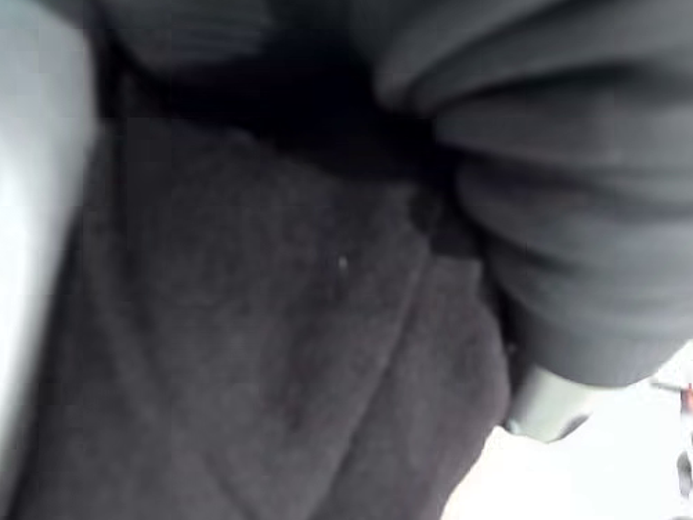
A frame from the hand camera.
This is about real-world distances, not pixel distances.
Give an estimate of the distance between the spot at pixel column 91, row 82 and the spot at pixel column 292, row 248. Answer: 5.7 centimeters
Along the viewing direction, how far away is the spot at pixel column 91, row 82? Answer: 9.4 centimeters
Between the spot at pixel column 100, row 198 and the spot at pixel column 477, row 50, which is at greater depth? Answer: The spot at pixel column 100, row 198
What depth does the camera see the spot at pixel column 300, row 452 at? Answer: 7.4 centimeters
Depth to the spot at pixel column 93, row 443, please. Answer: 7.5 centimeters
